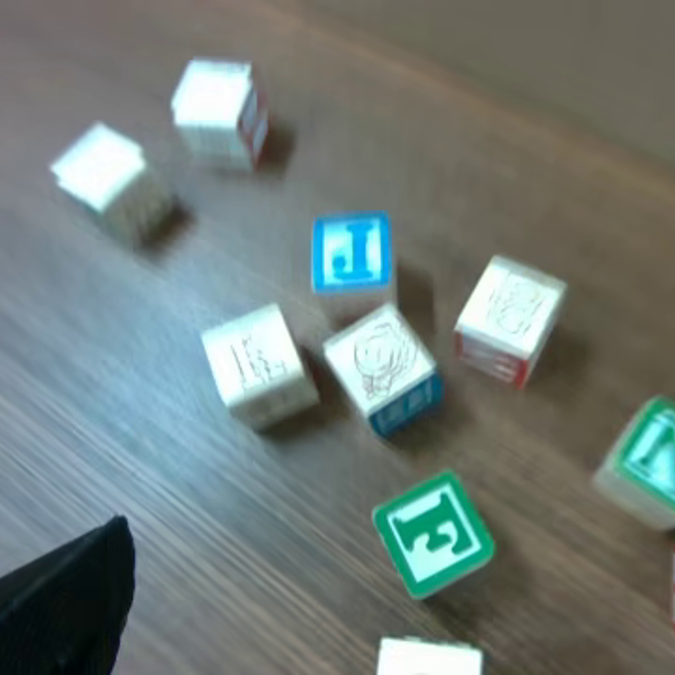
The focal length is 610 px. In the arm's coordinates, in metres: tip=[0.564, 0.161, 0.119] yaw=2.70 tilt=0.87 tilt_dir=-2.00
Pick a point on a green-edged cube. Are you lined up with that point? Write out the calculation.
Green-edged cube: pixel (435, 535)
Going straight down, the gripper lands at: (432, 591)
Offset right in the picture ~ 0.001 m
Offset up in the picture ~ 0.017 m
Picture right, in the arm's axes = (cos(yaw), sin(yaw)) = (cos(2.70), sin(2.70)) = (-0.904, 0.427)
Picture up, in the arm's axes = (-sin(yaw), cos(yaw)) = (-0.427, -0.904)
Move = offset right * picture right + offset up * picture up = 0.001 * (-0.904, 0.427) + 0.017 * (-0.427, -0.904) = (-0.008, -0.015) m
Target = tip + move = (0.564, 0.161) + (-0.008, -0.015) = (0.556, 0.146) m
Length of the move = sqrt((-0.008)**2 + (-0.015)**2) = 0.017 m
Lined up (within 0.02 m)? 0.017 < 0.02, so yes
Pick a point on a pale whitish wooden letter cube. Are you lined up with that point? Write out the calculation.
Pale whitish wooden letter cube: pixel (265, 385)
Going straight down, the gripper lands at: (432, 591)
Offset right in the picture ~ -0.060 m
Offset up in the picture ~ 0.068 m
Picture right, in the arm's axes = (cos(yaw), sin(yaw)) = (cos(2.70), sin(2.70)) = (-0.904, 0.427)
Picture up, in the arm's axes = (-sin(yaw), cos(yaw)) = (-0.427, -0.904)
Move = offset right * picture right + offset up * picture up = -0.060 * (-0.904, 0.427) + 0.068 * (-0.427, -0.904) = (0.025, -0.087) m
Target = tip + move = (0.564, 0.161) + (0.025, -0.087) = (0.589, 0.074) m
Length of the move = sqrt(0.025**2 + (-0.087)**2) = 0.091 m
Lined up (within 0.02 m)? 0.091 >= 0.02, so no
